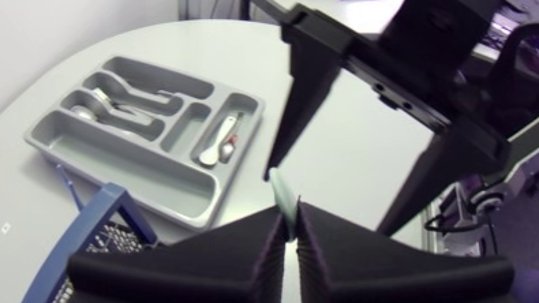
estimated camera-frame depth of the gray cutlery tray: 0.488 m
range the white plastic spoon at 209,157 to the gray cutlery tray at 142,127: 0.135 m
